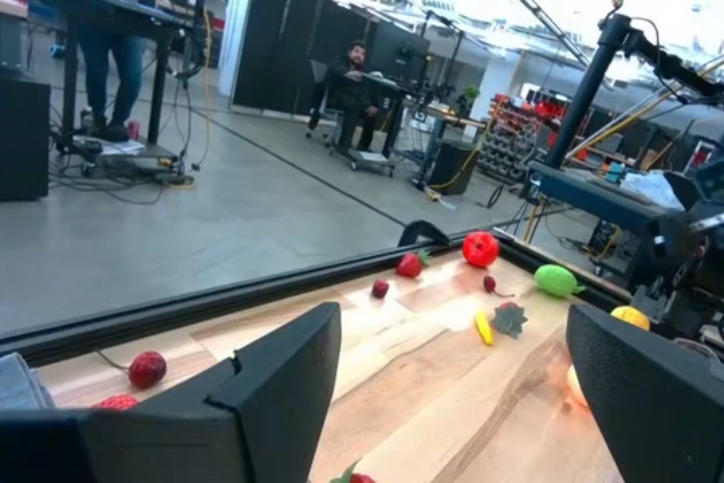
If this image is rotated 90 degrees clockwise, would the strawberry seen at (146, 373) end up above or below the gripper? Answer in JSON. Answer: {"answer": "above"}
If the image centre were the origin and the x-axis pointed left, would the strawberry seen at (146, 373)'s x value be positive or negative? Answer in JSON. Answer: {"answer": "positive"}
